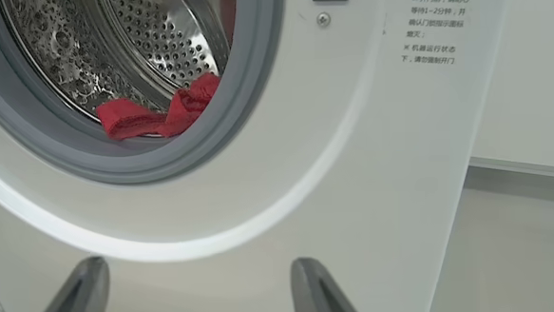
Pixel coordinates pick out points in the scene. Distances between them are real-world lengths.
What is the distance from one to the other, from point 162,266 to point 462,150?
259 mm

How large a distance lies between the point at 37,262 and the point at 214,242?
8.63 inches

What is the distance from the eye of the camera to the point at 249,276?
0.393 m

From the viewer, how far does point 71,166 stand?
412 millimetres

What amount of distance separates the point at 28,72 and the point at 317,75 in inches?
11.98

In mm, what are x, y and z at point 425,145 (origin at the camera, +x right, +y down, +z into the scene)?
(87, -5, 310)

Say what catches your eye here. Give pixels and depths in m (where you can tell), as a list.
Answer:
- clothes (153, 116)
- grey rubber seal (257, 76): 0.330 m

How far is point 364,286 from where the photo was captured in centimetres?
36.9

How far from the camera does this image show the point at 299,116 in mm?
340

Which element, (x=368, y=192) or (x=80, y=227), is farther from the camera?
(x=80, y=227)

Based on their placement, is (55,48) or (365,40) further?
(55,48)

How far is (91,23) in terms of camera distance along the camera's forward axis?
69.1cm

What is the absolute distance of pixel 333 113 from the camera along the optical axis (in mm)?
331

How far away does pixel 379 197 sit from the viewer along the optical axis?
13.08 inches

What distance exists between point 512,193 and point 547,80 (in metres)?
0.215

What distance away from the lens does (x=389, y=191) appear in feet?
1.080

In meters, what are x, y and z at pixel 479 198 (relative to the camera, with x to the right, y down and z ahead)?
(0.361, 0.081, 0.940)

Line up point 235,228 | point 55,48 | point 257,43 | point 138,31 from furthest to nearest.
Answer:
point 138,31
point 55,48
point 235,228
point 257,43
